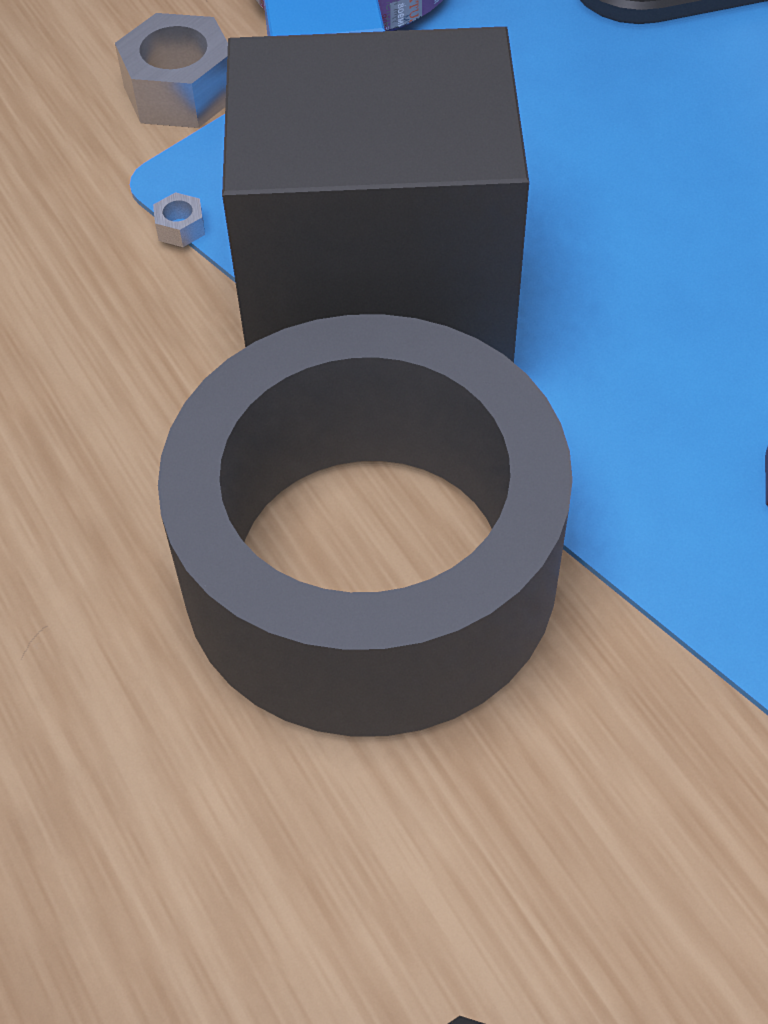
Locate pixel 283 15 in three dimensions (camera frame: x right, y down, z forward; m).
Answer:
(-0.035, -0.173, 0.489)

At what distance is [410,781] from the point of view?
371mm

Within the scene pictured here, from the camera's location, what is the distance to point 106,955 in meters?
0.346

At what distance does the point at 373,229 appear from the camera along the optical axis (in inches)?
15.09

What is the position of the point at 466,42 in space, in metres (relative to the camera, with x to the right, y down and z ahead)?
(0.024, -0.135, 0.404)

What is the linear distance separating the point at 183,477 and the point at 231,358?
42 mm

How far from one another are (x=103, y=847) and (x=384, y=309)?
170 millimetres

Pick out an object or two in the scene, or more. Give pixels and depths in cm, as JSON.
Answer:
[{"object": "nut", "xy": [180, 87], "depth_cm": 50.4}]

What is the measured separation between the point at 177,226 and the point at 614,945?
0.272 meters

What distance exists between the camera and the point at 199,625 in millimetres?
374

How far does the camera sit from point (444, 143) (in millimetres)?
380

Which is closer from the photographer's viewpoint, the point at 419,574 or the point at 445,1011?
the point at 445,1011

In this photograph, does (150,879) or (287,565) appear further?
(287,565)

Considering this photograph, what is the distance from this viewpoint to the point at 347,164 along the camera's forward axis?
14.79 inches

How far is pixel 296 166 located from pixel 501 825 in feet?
0.598

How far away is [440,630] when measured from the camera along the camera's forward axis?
0.338m

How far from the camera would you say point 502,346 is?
0.425 metres

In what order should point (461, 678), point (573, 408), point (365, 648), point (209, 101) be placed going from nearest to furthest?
point (365, 648), point (461, 678), point (573, 408), point (209, 101)
